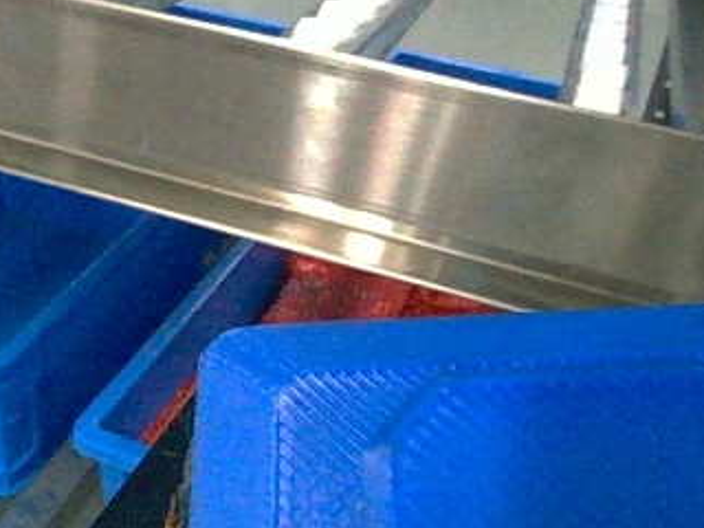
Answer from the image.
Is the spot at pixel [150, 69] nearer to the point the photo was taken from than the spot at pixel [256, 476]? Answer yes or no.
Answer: No.
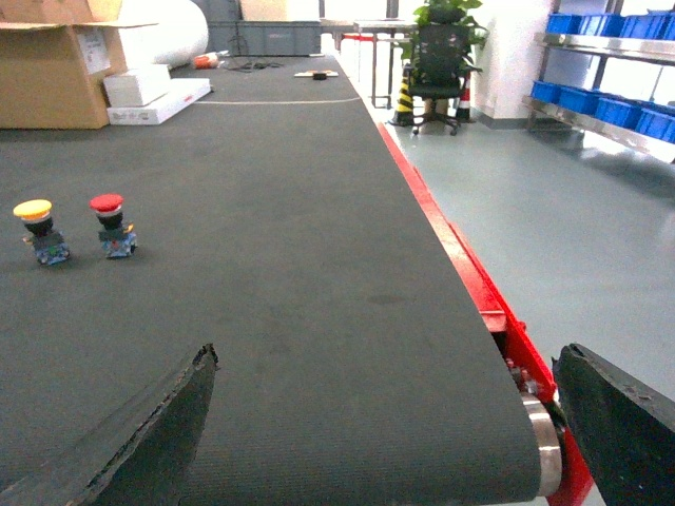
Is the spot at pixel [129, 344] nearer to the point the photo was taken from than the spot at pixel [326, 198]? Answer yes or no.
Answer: Yes.
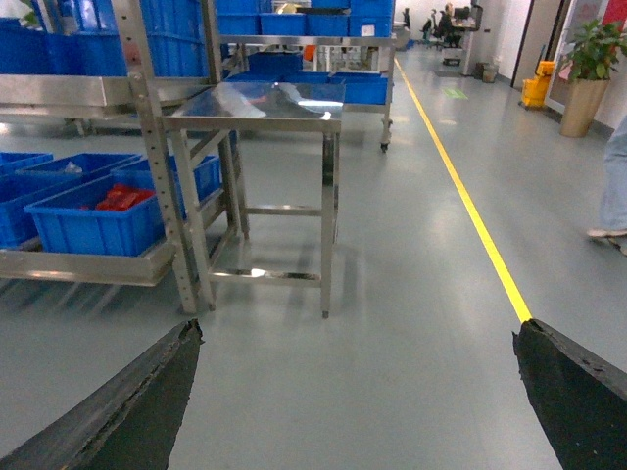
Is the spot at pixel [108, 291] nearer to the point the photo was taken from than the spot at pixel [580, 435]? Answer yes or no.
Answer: No.
